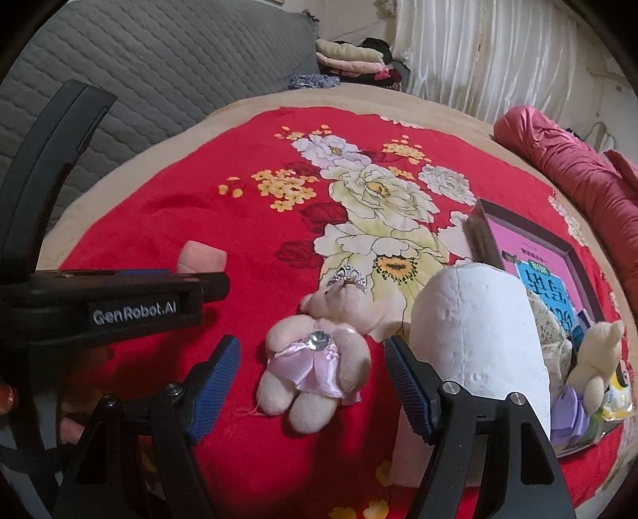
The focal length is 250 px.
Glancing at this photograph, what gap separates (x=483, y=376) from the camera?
0.08m

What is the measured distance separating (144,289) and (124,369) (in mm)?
130

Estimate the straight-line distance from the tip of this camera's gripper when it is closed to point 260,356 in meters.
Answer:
0.05

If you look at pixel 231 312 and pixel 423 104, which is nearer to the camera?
pixel 231 312

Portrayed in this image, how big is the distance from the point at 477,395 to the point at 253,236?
0.715 feet

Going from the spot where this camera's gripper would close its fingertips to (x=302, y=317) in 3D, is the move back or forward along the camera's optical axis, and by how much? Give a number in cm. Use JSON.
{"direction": "forward", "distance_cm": 2.8}

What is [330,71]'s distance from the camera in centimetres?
134.0

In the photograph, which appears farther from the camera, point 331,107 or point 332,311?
point 331,107

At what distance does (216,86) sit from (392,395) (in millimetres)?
939

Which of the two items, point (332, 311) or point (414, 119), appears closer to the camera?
point (332, 311)

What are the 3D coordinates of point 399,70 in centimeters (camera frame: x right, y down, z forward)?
(82.9, -198.3, 168.8)

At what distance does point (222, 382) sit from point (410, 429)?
0.09 metres

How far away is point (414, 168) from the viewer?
0.37 meters

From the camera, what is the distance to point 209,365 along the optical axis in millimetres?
87

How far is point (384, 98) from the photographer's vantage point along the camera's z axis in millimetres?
929

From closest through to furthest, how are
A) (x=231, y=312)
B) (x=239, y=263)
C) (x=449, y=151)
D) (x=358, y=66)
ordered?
(x=231, y=312), (x=239, y=263), (x=449, y=151), (x=358, y=66)

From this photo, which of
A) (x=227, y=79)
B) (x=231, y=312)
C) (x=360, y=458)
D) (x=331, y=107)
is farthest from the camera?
(x=227, y=79)

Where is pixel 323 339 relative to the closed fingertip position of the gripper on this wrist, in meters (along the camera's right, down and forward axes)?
(0.004, 0.003, 0.015)

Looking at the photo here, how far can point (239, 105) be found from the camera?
25.85 inches

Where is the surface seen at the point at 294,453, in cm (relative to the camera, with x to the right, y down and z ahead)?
(-1.2, 10.5, 11.6)

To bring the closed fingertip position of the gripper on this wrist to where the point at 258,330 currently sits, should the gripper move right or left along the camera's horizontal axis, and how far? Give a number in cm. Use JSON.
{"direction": "left", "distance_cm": 4.1}

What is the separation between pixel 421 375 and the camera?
8.2cm

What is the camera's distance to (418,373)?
8.3 centimetres

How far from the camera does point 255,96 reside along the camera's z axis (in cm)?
82.3

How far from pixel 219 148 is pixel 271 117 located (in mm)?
208

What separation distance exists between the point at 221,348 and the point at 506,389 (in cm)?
12.8

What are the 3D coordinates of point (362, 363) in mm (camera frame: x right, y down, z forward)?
(26, 50, 128)
